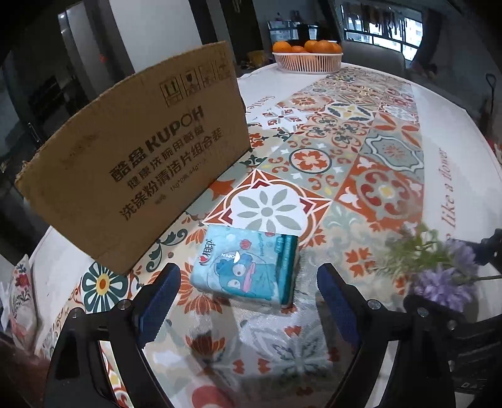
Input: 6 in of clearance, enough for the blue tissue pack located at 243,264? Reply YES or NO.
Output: YES
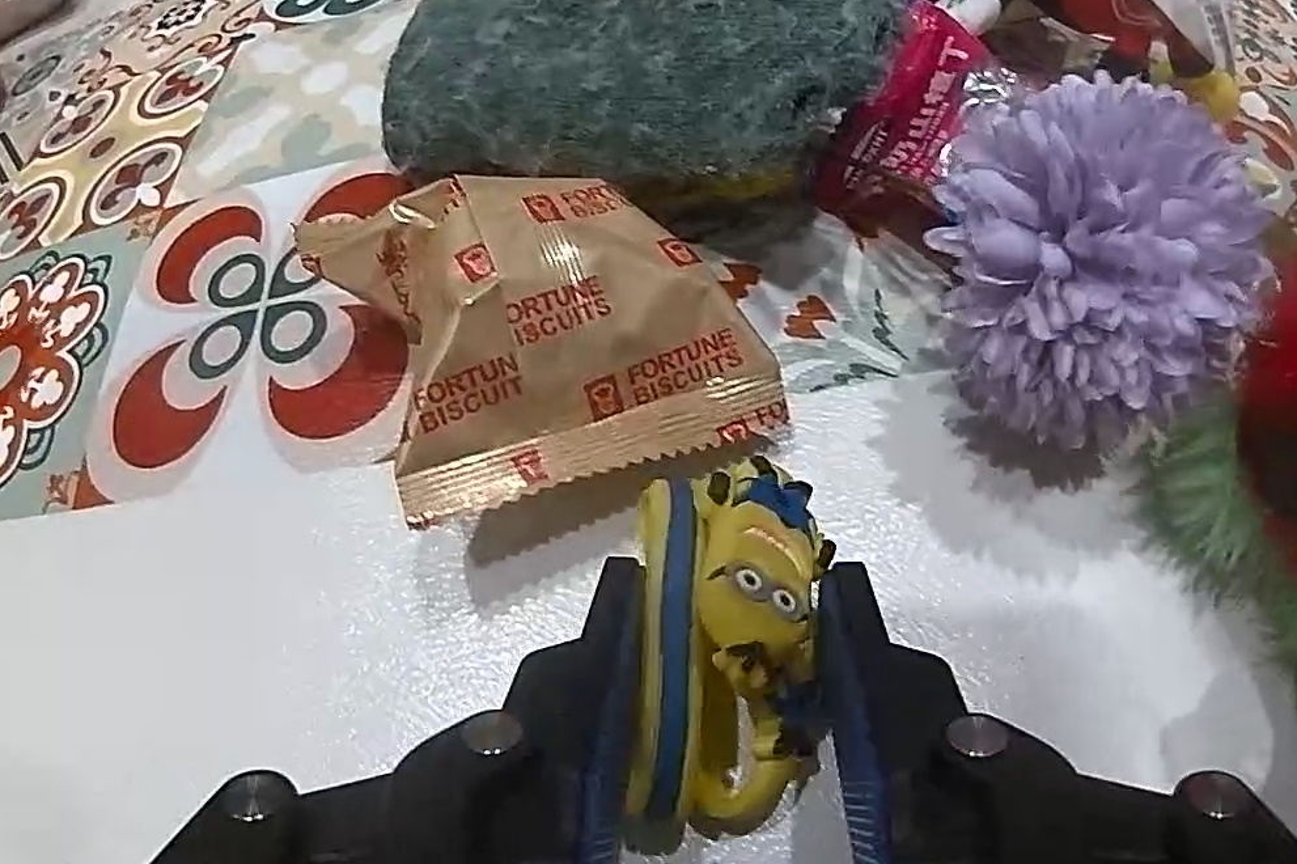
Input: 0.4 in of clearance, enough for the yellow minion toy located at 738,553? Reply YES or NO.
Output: NO
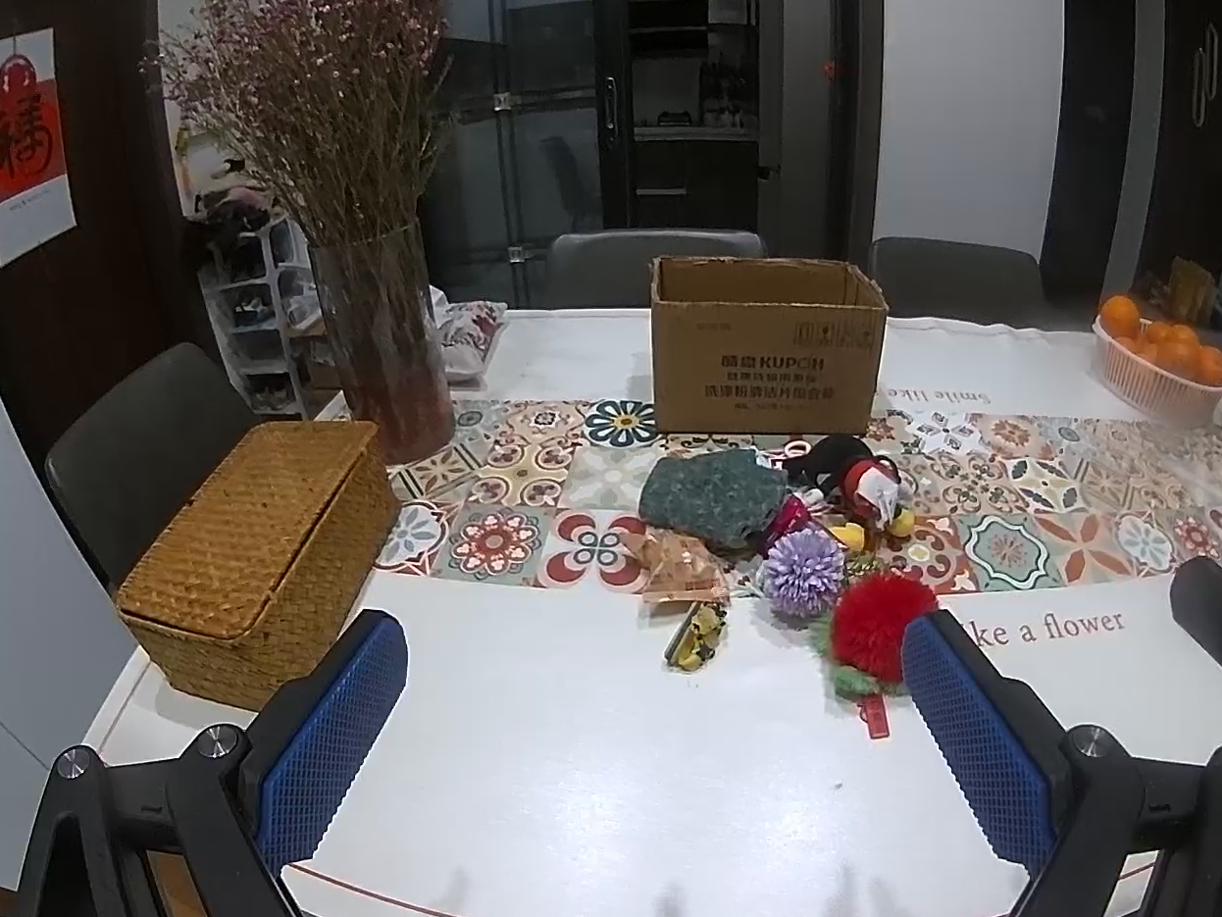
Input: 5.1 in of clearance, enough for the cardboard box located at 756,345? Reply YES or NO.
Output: NO
